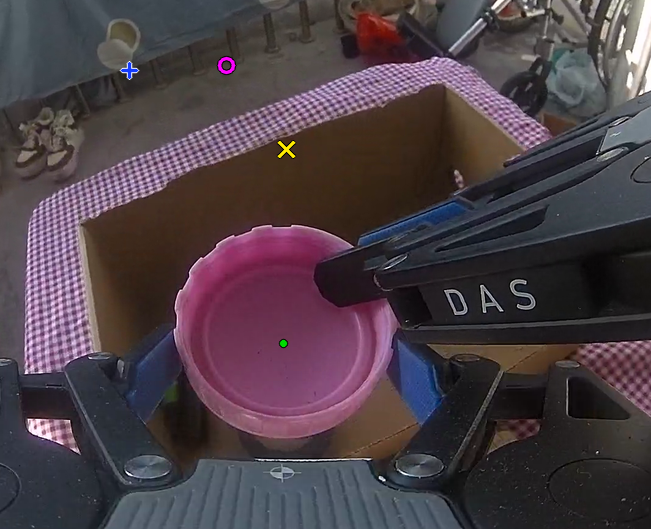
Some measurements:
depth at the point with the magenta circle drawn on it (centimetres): 149.5
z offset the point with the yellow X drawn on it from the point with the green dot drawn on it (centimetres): 17.7
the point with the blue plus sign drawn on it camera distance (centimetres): 134.9
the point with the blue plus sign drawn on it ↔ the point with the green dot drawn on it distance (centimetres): 152.8
